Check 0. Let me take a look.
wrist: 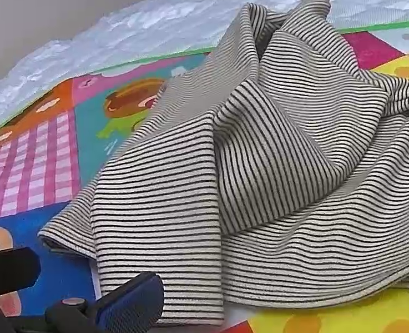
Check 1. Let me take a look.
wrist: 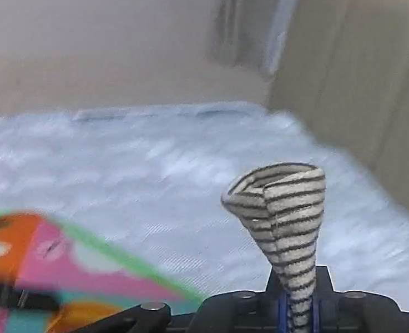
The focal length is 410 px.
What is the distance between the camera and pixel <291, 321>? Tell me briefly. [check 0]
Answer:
Somewhere near 211mm.
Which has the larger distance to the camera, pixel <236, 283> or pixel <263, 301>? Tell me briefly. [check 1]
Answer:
Pixel <236, 283>, I'd say.
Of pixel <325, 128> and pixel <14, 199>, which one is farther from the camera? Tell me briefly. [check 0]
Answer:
I think pixel <14, 199>.
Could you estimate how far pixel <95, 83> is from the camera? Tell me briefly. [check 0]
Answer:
573mm, roughly.
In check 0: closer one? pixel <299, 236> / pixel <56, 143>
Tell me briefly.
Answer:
Pixel <299, 236>, by the look of it.
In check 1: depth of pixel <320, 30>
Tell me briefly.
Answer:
832mm or so.
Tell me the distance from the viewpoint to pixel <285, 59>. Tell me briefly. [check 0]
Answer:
The camera is 290mm from pixel <285, 59>.
